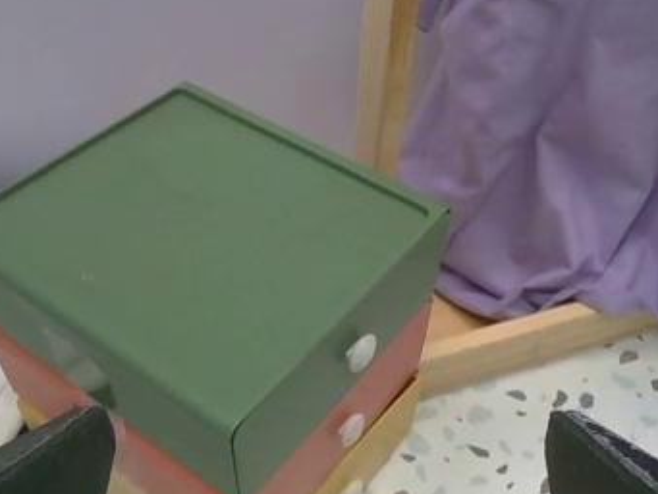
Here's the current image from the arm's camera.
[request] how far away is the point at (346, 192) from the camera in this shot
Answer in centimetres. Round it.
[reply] 43 cm
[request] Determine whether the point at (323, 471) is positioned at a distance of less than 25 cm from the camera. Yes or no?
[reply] No
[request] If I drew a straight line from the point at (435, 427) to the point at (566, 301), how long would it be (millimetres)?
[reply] 150 mm
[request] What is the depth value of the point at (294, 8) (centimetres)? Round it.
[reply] 69 cm
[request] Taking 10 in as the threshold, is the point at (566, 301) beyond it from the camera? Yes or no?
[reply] Yes
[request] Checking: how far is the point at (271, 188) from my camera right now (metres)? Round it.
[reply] 0.43 m
